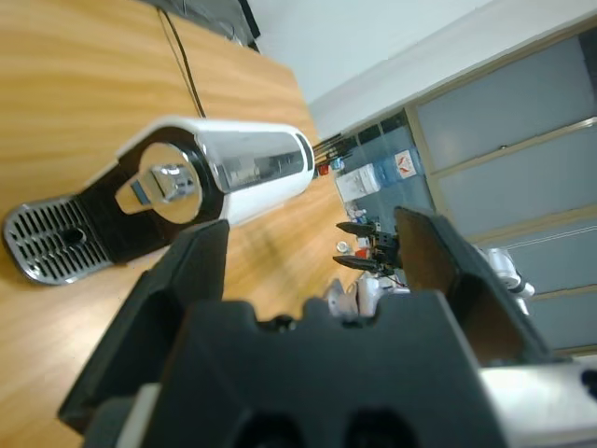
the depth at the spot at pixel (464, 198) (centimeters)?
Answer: 243.4 cm.
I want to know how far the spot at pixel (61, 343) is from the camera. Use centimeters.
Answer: 27.0 cm.
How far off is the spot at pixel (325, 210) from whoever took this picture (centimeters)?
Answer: 94.1 cm.
